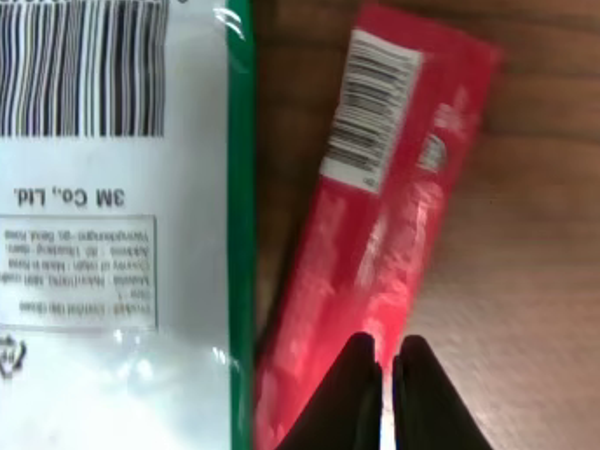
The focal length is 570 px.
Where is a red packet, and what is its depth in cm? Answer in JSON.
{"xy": [419, 70], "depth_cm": 12.6}
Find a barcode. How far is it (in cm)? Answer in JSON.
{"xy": [77, 49], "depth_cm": 11.3}
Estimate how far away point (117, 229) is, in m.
0.114
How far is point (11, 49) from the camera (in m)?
0.113
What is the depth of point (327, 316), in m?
0.124
